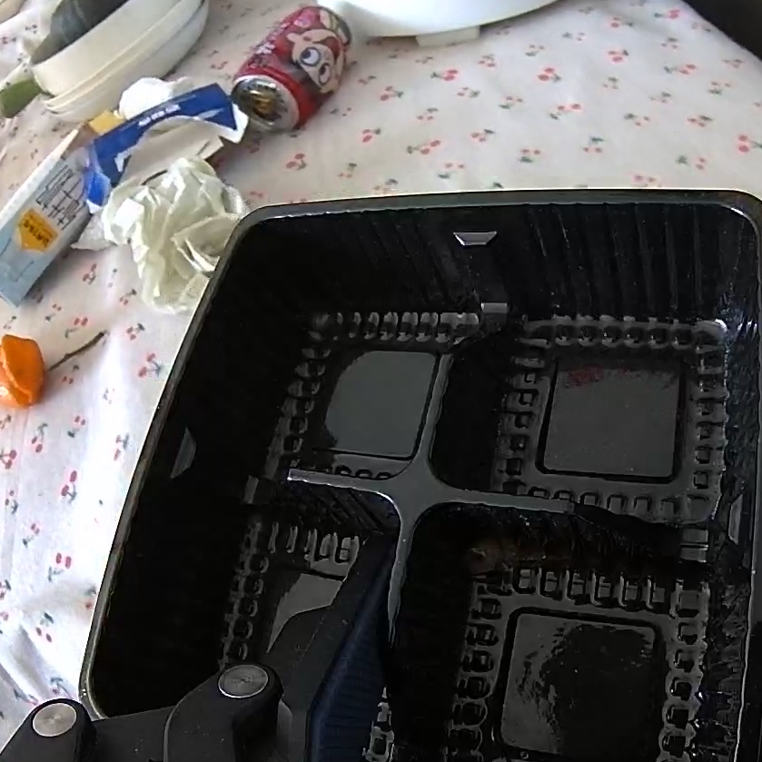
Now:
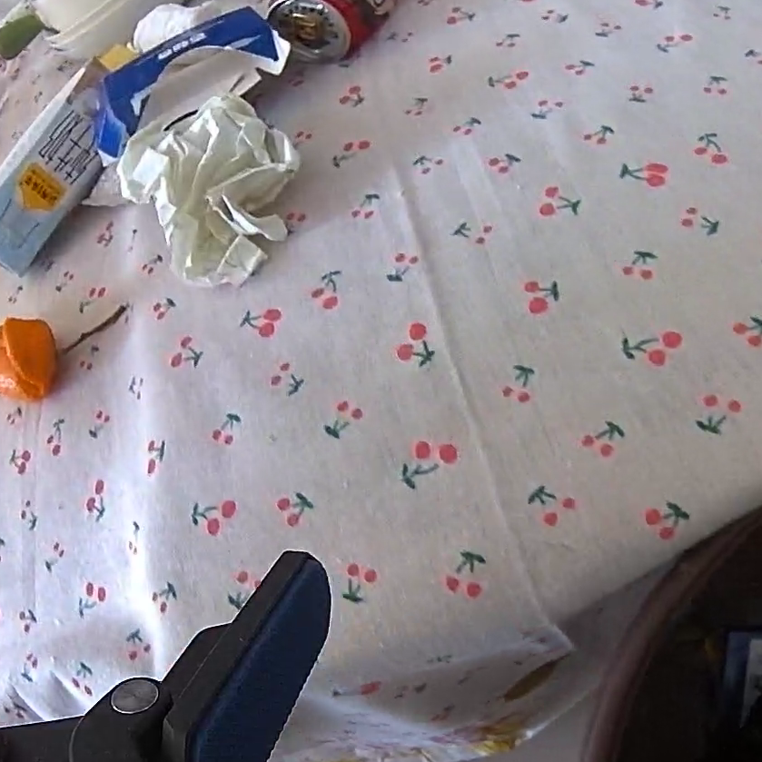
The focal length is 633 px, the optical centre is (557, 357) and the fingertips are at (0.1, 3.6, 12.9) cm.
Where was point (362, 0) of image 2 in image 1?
[309, 80]
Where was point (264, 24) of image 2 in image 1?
[227, 98]
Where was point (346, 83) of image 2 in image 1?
[293, 150]
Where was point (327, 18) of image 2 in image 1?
[279, 95]
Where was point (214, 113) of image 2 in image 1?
[182, 172]
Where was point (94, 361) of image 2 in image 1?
[75, 376]
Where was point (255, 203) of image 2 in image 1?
[213, 247]
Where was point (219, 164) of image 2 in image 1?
[184, 214]
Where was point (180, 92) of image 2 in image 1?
[156, 153]
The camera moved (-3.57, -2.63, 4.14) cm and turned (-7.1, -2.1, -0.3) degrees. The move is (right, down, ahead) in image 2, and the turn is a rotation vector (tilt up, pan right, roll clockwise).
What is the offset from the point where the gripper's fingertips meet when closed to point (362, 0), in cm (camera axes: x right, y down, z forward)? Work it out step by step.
Match in image 1: (309, 80)
Lens distortion: too large to triangulate
Depth by eye ≈ 25.8 cm
Right of the camera ≈ -9.3 cm
Down from the camera ≈ -17.1 cm
From the fingertips = (right, down, depth) − fingertips = (-9.3, -17.1, 25.8) − (0.1, 3.6, 12.9) = (-9.4, -20.7, 12.9) cm
Is that point where the fingertips would close? no
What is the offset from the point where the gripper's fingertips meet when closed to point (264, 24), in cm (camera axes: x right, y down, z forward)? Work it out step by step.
Match in image 1: (227, 98)
Lens distortion: too large to triangulate
Depth by eye ≈ 24.3 cm
Right of the camera ≈ -13.7 cm
Down from the camera ≈ -15.6 cm
From the fingertips = (right, down, depth) − fingertips = (-13.7, -15.6, 24.3) − (0.1, 3.6, 12.9) = (-13.8, -19.2, 11.4) cm
Is that point where the fingertips would close? no
